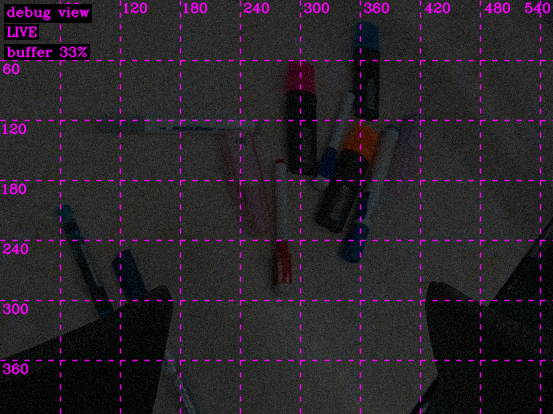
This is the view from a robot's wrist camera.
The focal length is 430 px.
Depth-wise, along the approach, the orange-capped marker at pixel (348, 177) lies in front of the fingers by 7.6 inches.
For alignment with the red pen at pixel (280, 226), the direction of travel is left.
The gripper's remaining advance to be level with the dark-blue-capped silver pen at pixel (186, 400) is 0.6 inches.
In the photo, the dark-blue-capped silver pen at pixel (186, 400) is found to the left of the gripper.
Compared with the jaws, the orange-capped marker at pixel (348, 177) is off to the right.
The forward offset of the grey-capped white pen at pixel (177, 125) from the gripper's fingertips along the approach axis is 7.6 inches.
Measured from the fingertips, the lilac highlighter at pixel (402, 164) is 10.8 inches away.
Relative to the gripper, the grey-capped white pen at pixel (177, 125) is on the left.
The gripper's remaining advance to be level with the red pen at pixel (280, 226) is 5.6 inches.
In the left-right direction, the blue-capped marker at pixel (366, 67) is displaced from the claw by 2.4 inches right.
